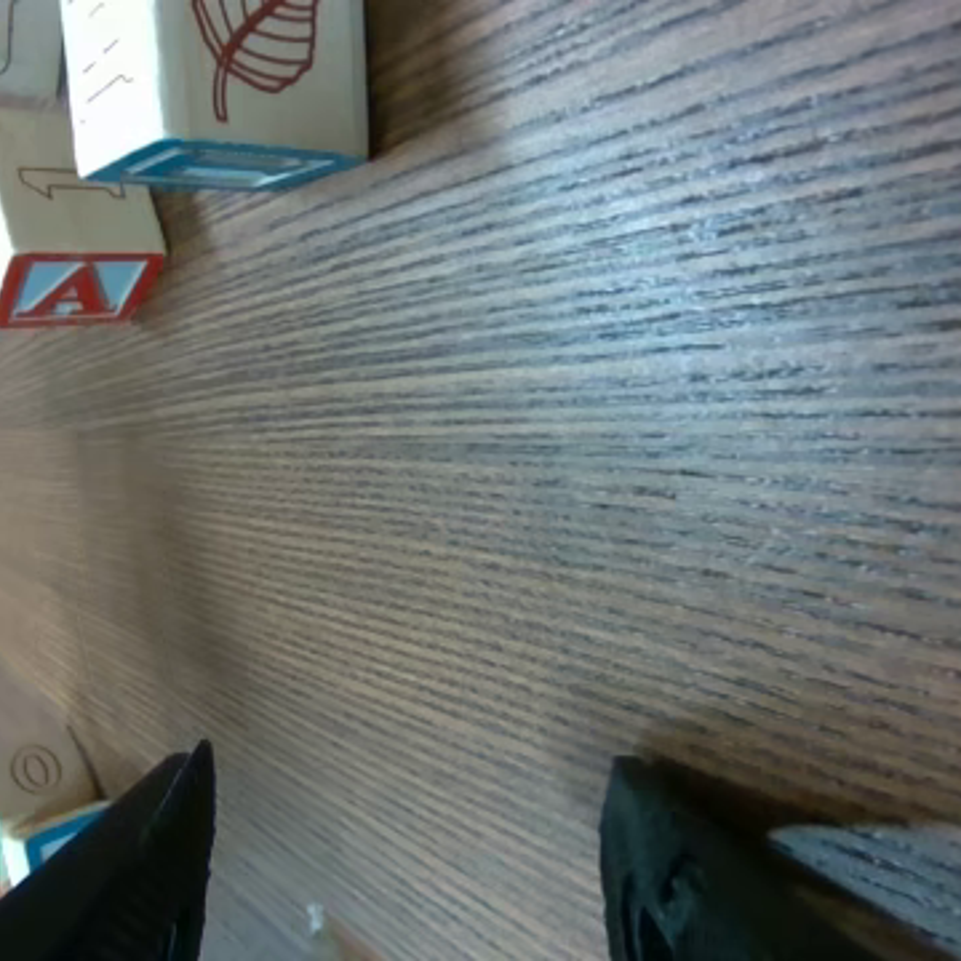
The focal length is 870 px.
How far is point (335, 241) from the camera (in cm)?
12.2
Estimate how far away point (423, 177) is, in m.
0.11
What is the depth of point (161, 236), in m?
0.17
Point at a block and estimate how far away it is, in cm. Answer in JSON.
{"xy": [60, 230], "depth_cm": 15.6}
